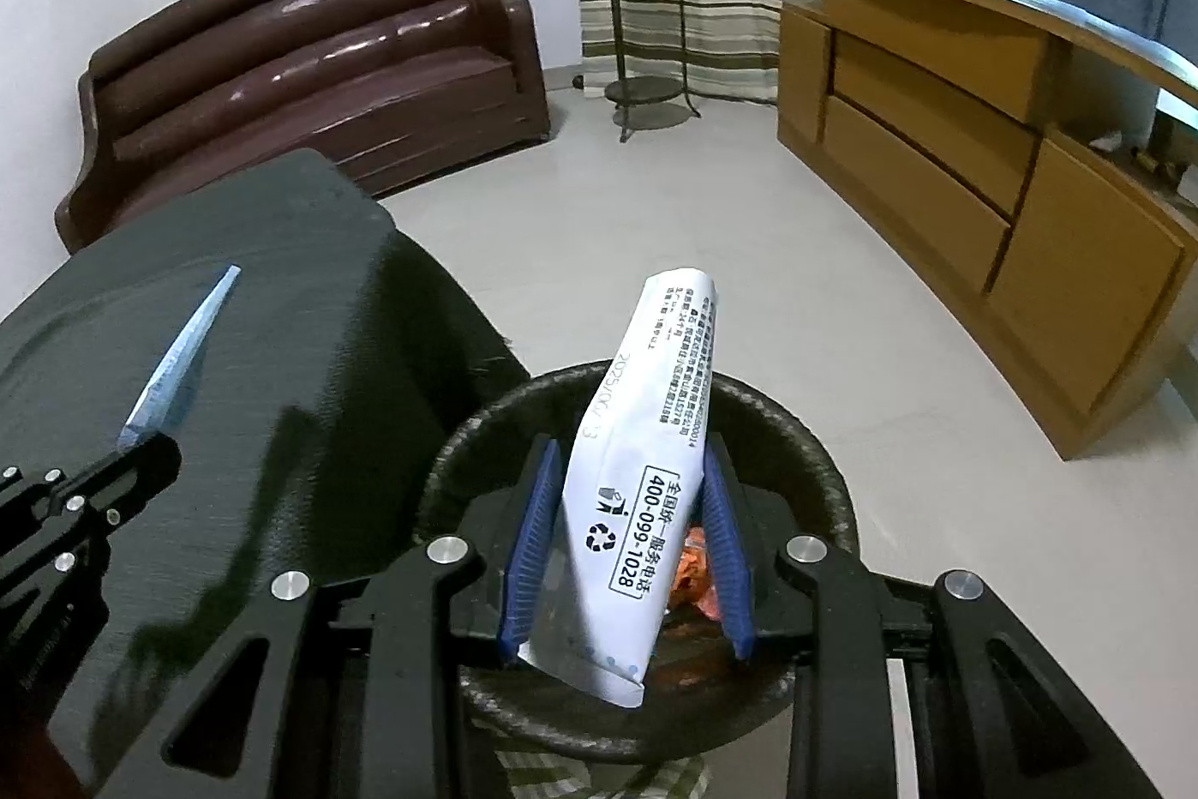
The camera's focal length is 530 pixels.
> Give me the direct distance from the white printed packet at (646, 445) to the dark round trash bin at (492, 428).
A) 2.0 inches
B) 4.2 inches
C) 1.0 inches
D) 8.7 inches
D)
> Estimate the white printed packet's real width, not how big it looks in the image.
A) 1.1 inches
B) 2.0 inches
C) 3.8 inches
A)
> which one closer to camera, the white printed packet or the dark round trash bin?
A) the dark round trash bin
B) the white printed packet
B)
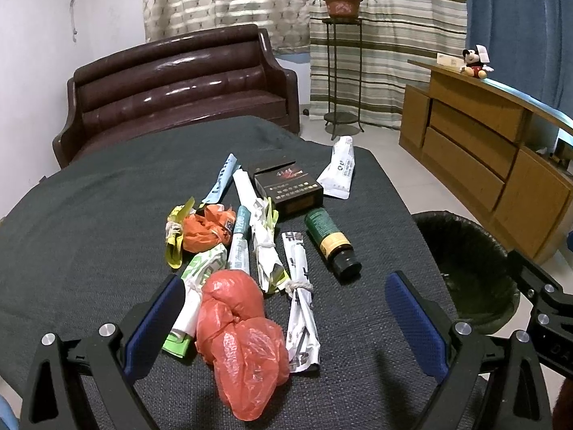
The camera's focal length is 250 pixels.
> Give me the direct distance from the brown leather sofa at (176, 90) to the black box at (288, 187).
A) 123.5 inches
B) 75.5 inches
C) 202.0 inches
B)
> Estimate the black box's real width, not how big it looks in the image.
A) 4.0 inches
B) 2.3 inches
B)
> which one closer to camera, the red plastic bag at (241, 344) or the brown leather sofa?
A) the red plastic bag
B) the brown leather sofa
A)
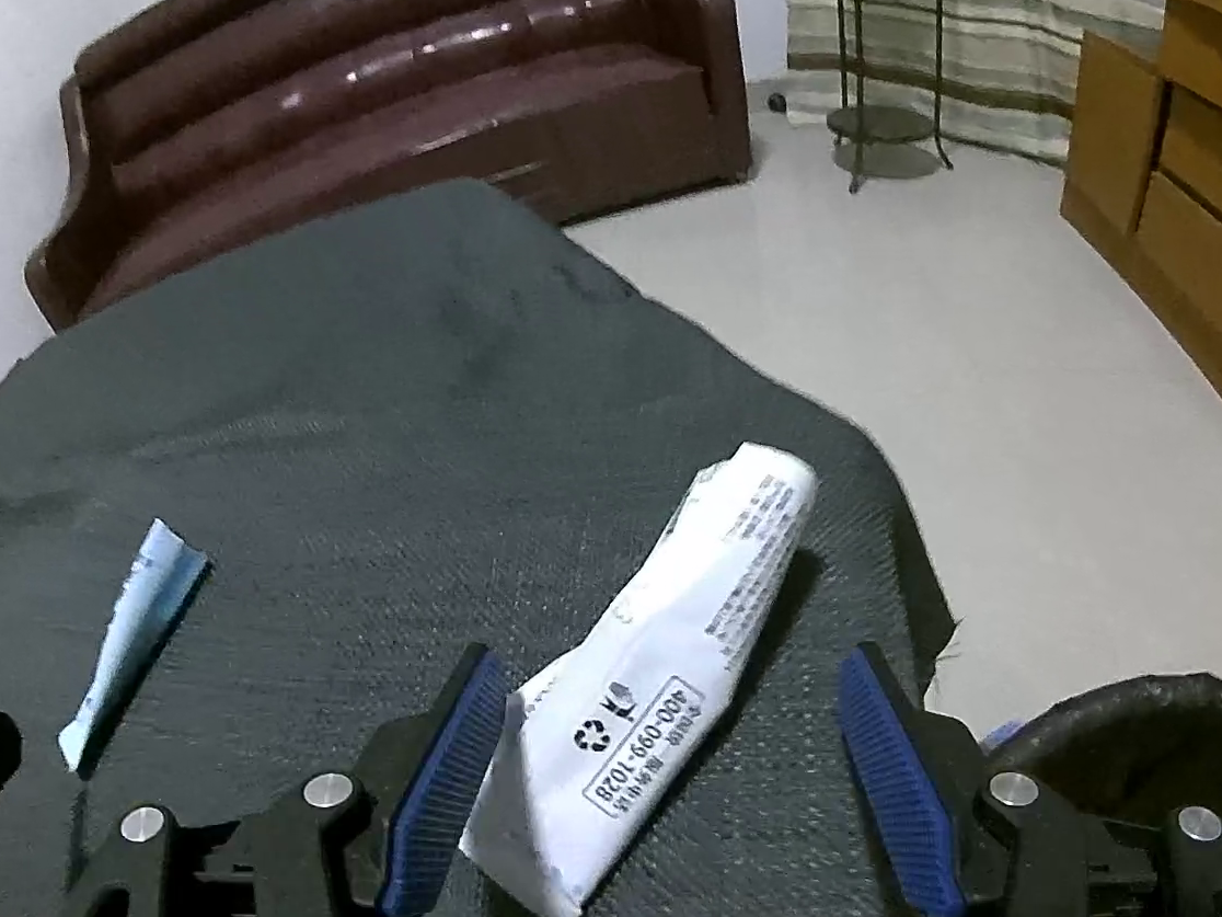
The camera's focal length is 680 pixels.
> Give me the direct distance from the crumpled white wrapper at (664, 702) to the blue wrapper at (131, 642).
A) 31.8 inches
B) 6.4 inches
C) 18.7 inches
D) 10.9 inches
B)
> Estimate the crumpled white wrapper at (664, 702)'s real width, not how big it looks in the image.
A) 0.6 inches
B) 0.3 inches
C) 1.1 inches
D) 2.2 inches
C)
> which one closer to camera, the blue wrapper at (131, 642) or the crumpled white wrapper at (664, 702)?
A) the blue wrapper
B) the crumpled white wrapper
B)
